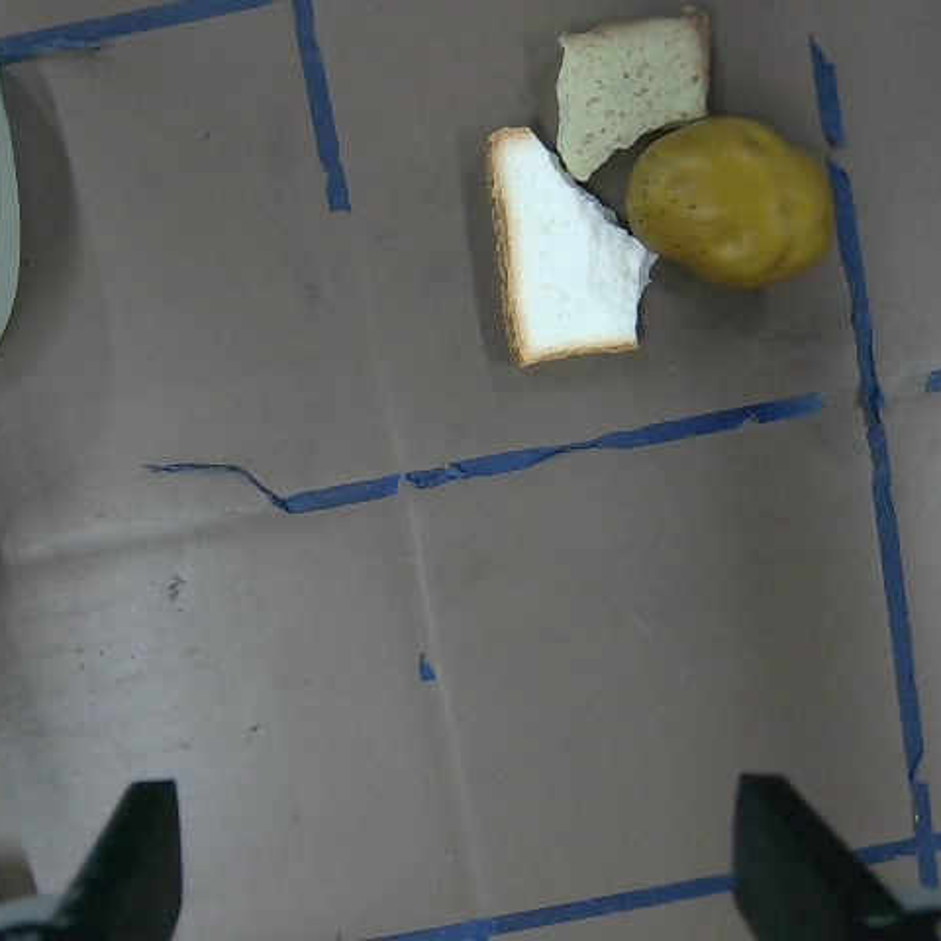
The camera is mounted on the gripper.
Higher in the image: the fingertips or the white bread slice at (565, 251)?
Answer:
In the image, the white bread slice at (565, 251) appears higher than the fingertips.
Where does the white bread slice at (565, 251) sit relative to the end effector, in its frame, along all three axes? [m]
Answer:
To bring the fingertips to the white bread slice at (565, 251), the gripper must move 0.071 m right, 0.129 m up and 0.280 m forward.
